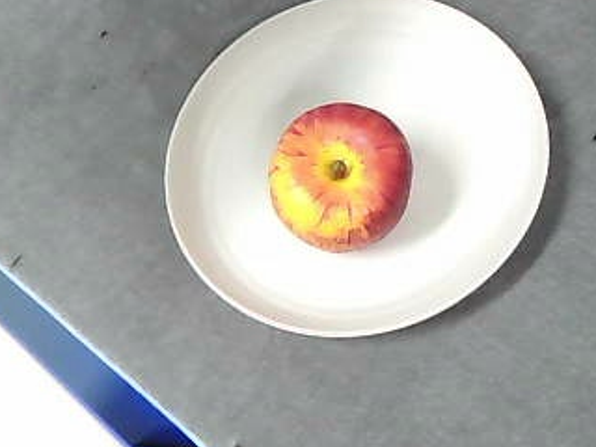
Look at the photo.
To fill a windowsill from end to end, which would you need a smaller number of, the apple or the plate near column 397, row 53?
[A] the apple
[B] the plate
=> B
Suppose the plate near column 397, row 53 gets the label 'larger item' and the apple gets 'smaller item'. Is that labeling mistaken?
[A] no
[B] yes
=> A
